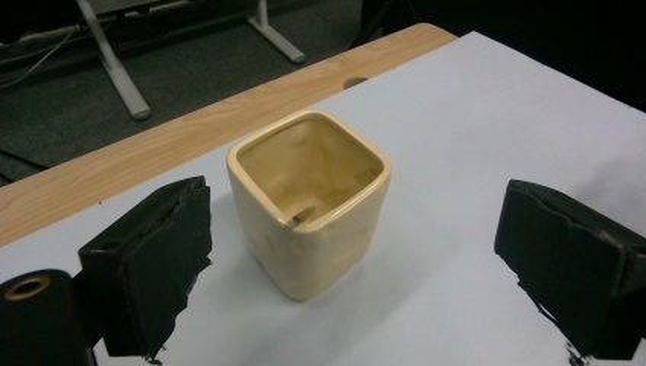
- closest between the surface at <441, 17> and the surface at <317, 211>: surface at <317, 211>
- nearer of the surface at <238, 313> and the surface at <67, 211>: surface at <238, 313>
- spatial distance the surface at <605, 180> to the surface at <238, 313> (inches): 15.8
